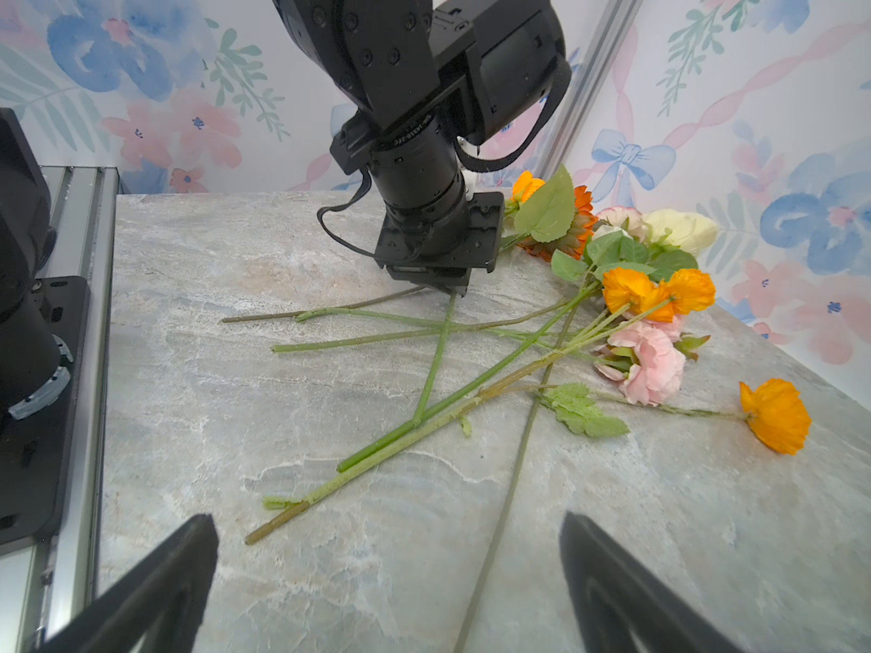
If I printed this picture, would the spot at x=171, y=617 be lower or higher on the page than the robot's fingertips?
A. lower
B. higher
A
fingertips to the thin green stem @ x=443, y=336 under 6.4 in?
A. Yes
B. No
B
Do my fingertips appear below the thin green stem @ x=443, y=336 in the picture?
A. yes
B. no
A
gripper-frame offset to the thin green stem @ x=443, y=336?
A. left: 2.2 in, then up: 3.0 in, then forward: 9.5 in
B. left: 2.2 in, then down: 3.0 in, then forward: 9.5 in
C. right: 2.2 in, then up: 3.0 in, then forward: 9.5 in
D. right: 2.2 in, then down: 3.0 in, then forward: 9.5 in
D
